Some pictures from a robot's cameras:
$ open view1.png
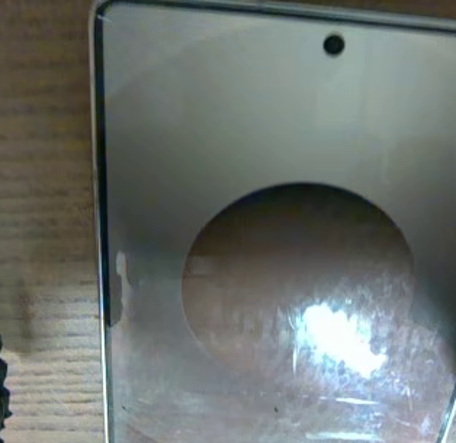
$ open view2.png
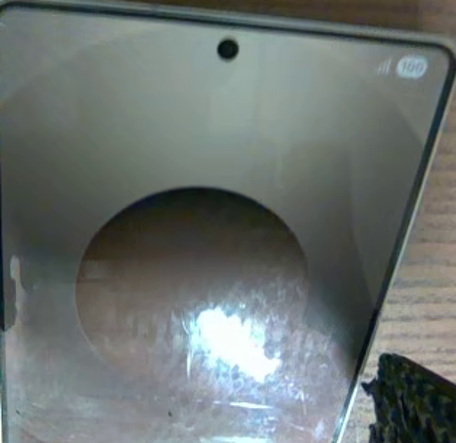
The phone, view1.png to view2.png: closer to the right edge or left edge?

left edge

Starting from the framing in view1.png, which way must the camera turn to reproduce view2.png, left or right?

right

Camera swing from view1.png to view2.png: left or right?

right

